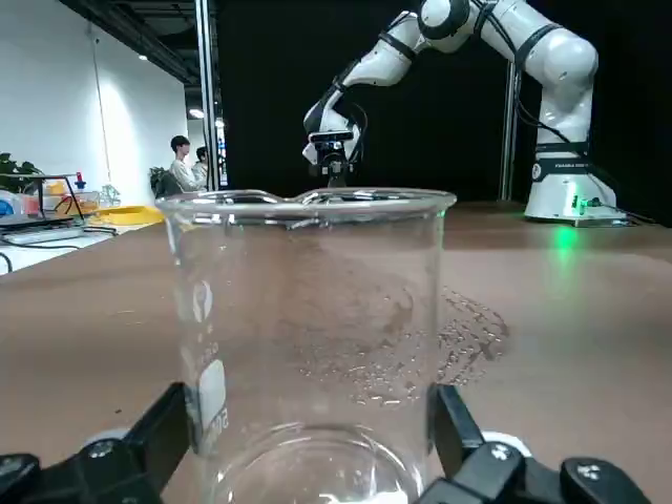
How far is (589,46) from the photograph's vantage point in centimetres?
83.9

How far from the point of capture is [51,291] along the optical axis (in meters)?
0.45

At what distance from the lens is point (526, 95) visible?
4.846ft

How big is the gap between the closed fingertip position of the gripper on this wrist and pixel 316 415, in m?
0.01

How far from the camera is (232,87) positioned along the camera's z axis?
1517 millimetres

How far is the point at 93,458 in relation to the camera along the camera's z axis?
0.09 metres

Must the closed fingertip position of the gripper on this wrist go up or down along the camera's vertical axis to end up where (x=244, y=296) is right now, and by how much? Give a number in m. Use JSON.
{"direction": "up", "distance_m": 0.038}

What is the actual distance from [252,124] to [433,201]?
60.36 inches

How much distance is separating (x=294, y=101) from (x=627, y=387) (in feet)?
4.88

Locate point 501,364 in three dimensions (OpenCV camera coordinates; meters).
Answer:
(0.109, 0.071, 0.270)

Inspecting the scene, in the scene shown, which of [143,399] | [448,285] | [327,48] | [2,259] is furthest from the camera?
[327,48]

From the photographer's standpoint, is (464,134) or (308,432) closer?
(308,432)

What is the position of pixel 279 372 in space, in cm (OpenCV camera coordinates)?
(-2.0, 3.9, 13.9)

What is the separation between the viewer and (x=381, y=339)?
147 millimetres

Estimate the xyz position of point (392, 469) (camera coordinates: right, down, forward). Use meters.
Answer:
(0.020, 0.079, 0.151)

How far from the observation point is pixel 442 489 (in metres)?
0.08

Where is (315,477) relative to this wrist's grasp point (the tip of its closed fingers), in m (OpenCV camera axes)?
(0.000, 0.027, -0.012)

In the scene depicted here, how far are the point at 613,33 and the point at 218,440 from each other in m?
1.23

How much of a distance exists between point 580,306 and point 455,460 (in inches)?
13.15

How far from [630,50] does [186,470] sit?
1.19 metres

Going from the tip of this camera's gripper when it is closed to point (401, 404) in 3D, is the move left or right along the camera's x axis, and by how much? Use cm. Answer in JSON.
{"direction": "right", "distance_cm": 3.3}

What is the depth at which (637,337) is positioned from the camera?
309 millimetres

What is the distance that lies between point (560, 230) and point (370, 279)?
32.81 inches

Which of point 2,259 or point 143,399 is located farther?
point 2,259

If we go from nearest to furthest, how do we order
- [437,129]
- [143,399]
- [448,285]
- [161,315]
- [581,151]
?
1. [143,399]
2. [161,315]
3. [448,285]
4. [581,151]
5. [437,129]

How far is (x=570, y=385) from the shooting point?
0.24m

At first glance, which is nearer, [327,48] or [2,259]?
[2,259]
